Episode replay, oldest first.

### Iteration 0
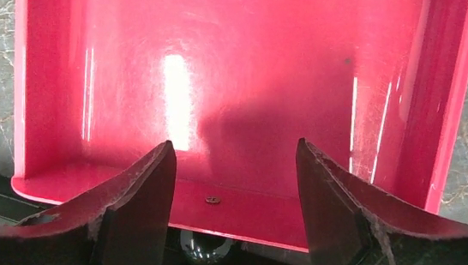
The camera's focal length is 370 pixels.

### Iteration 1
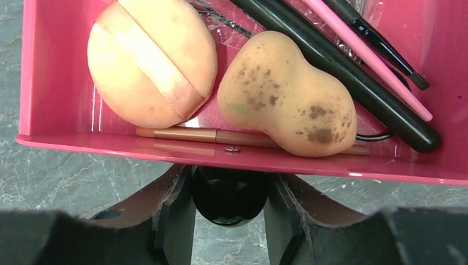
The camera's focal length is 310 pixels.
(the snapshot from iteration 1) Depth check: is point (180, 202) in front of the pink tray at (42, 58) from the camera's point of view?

yes

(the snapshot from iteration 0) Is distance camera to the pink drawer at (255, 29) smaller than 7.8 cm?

no

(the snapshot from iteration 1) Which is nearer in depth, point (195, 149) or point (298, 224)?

point (298, 224)

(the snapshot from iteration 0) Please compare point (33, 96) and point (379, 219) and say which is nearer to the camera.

point (379, 219)

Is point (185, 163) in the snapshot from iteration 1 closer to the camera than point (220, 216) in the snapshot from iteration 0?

yes

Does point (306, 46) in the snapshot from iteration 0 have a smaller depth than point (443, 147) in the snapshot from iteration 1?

no

